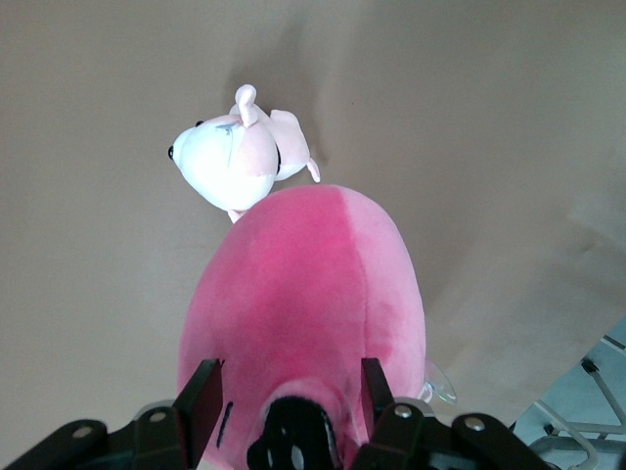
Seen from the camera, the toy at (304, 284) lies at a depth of 173 millimetres.
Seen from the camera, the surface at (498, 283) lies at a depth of 666 millimetres.
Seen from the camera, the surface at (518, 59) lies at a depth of 502 millimetres.
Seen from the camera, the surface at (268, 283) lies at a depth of 174 millimetres.
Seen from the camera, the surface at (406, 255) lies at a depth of 205 millimetres.
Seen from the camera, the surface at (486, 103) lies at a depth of 526 millimetres.
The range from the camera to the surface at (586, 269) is 656 millimetres.
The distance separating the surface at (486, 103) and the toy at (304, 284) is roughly 478 millimetres.
